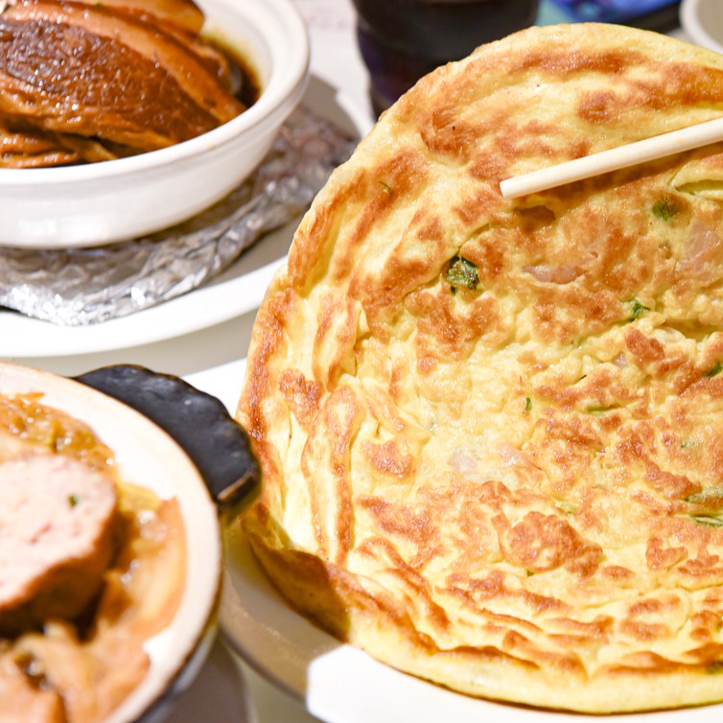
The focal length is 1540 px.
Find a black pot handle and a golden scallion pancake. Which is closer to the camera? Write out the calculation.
Black pot handle: pixel (189, 428), depth ≈ 37.2 cm
Golden scallion pancake: pixel (601, 387), depth ≈ 43.0 cm
Compare the depths: 37.2 < 43.0
Answer: black pot handle
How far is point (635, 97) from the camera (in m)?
0.411
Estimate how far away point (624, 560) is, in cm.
40.5
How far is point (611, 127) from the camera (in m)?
0.414
